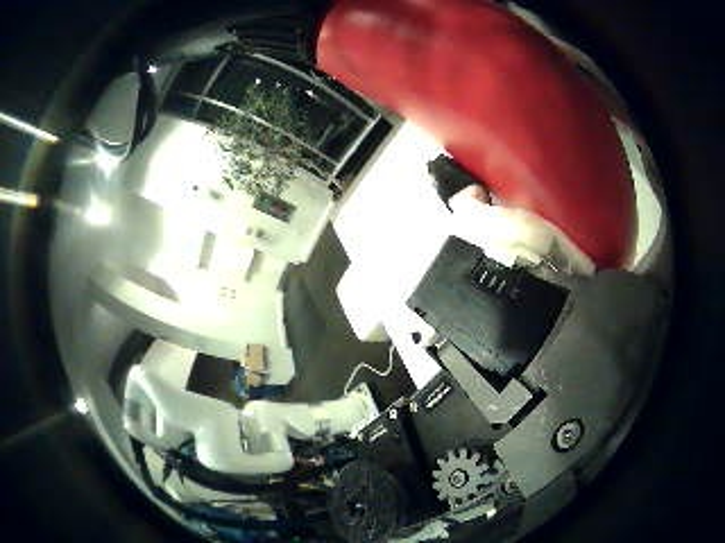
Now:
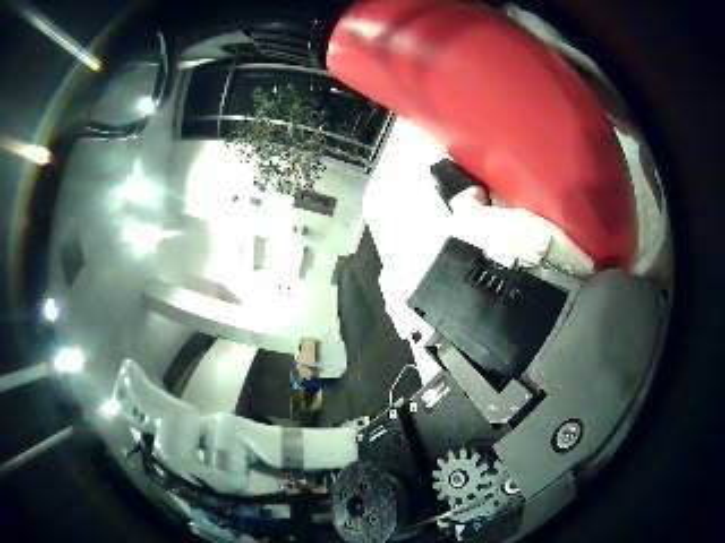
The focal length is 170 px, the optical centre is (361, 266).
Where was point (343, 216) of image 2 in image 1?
[299, 224]
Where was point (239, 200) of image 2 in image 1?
[198, 190]
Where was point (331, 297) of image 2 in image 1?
[277, 304]
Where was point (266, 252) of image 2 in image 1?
[213, 250]
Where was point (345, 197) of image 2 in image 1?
[306, 207]
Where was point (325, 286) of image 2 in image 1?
[270, 292]
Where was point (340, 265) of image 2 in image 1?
[288, 273]
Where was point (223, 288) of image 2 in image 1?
[165, 284]
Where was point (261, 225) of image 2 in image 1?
[217, 220]
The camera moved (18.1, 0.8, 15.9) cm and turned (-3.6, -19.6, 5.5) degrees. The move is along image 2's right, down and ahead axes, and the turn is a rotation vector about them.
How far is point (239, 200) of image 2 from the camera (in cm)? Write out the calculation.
Match in image 1: (198, 190)
Lens distortion: too large to triangulate
Depth by eye ≈ 258.4 cm
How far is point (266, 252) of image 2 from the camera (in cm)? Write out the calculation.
Match in image 1: (213, 250)
Lens distortion: too large to triangulate
Depth by eye ≈ 339.4 cm
